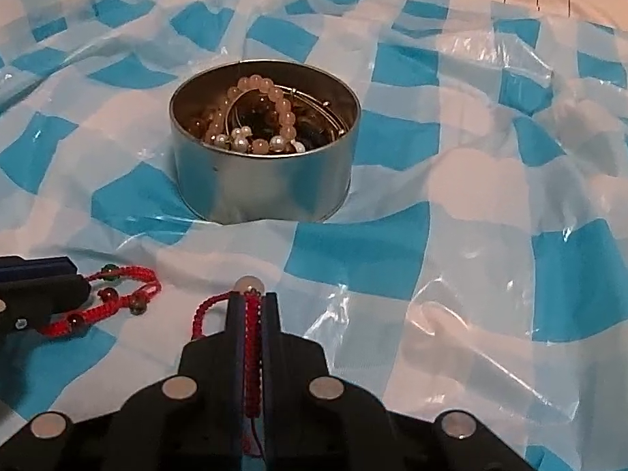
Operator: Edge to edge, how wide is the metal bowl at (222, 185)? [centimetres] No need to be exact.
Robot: 9 cm
